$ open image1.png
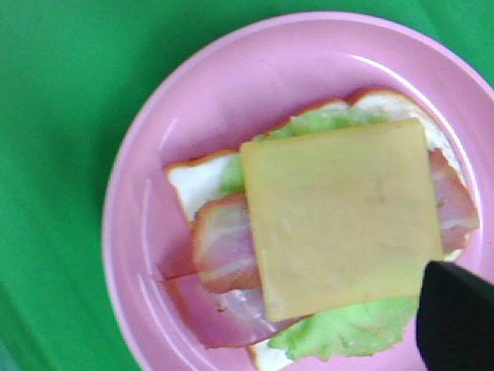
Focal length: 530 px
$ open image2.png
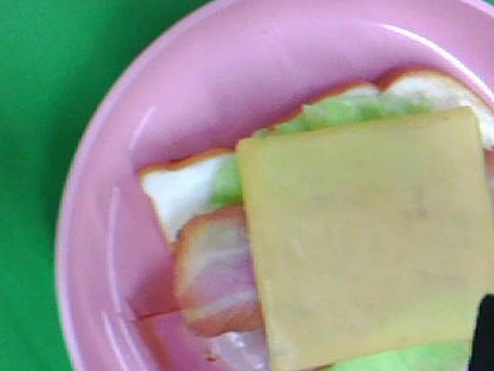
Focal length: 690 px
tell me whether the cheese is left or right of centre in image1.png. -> right
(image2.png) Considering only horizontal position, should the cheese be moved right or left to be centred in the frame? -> left
